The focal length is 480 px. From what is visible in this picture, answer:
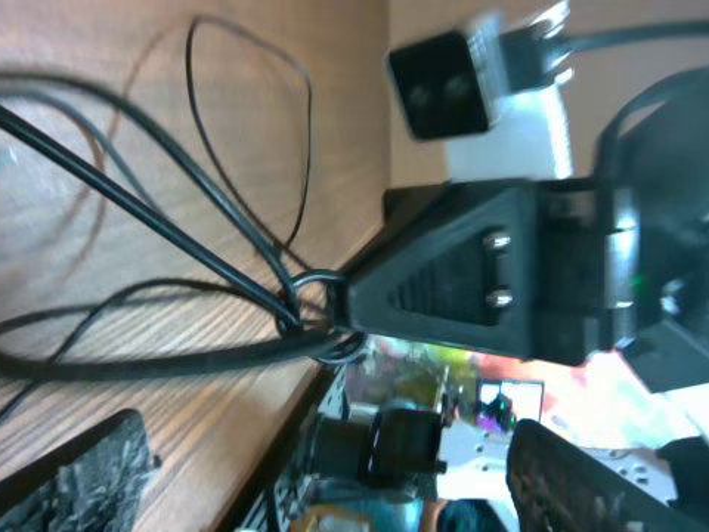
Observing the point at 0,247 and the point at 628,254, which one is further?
the point at 0,247

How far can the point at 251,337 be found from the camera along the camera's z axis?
1.407 feet

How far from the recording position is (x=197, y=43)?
1.056 feet

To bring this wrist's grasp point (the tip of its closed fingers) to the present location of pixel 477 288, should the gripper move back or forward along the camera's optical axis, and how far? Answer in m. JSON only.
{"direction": "forward", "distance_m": 0.079}

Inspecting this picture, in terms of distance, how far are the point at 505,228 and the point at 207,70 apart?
0.262 meters

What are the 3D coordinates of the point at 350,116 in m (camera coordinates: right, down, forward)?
(-0.006, -0.208, 0.665)

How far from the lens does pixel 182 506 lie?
34.2 centimetres

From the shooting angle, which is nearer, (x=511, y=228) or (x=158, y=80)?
(x=511, y=228)

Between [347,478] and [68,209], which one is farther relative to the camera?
[347,478]

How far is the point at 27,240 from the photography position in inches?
8.31

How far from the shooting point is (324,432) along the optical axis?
51.4 cm

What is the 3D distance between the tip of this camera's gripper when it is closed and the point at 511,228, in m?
0.108

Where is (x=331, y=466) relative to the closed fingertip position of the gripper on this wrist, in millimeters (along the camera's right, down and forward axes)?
(-19, 176, 404)

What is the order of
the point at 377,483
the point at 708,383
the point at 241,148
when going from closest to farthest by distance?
the point at 708,383
the point at 241,148
the point at 377,483

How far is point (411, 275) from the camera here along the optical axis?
0.513 ft

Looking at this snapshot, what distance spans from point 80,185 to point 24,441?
0.413 ft

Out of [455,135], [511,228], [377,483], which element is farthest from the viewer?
[377,483]

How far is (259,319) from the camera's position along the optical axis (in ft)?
1.439

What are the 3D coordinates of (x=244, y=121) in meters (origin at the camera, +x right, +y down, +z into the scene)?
(-0.090, -0.118, 0.389)

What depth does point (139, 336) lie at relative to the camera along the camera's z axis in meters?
0.287

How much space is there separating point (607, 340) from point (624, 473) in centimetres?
31.6

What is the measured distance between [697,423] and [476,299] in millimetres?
250

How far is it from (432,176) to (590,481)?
0.869 metres

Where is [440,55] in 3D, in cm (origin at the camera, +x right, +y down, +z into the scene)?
(3.3, -8.0, 18.2)

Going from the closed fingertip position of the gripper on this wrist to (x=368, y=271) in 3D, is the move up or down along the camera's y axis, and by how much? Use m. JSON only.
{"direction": "up", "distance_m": 0.032}

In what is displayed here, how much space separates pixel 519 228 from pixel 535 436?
10.1cm

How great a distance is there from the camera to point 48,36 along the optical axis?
21.5cm
